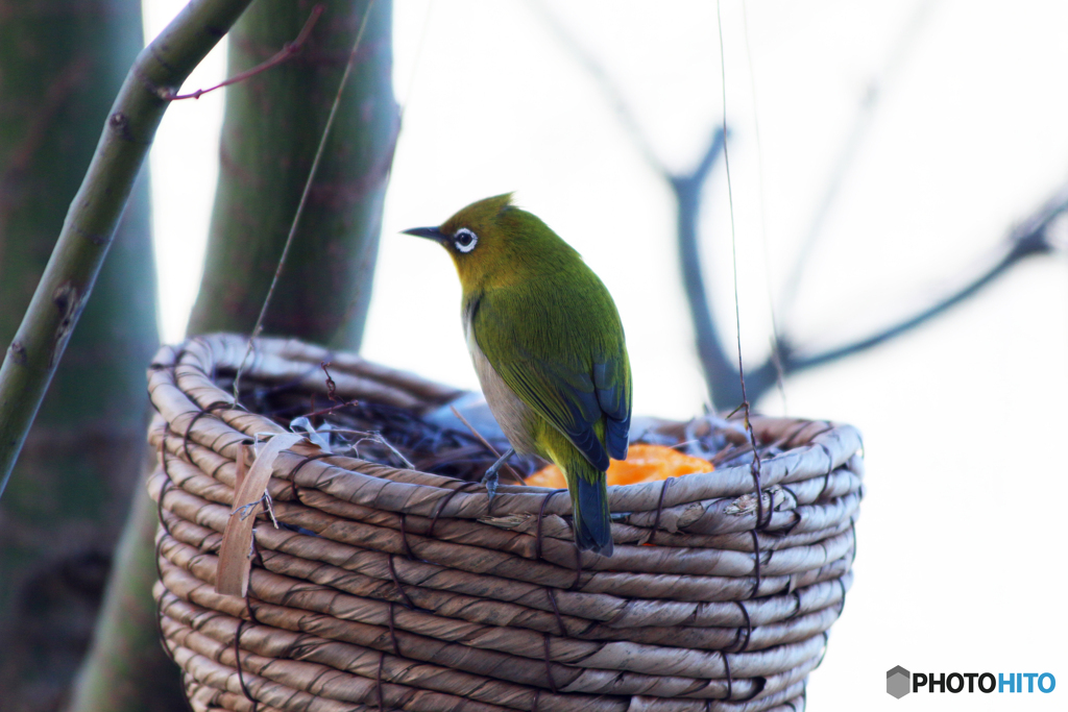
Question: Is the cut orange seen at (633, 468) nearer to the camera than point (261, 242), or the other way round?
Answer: cut orange seen at (633, 468)

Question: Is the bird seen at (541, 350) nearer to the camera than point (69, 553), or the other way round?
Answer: bird seen at (541, 350)

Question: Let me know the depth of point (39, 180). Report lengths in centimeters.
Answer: 46.2

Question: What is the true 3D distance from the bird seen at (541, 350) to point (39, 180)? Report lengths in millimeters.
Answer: 218

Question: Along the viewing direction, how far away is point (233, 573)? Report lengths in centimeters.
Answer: 29.8

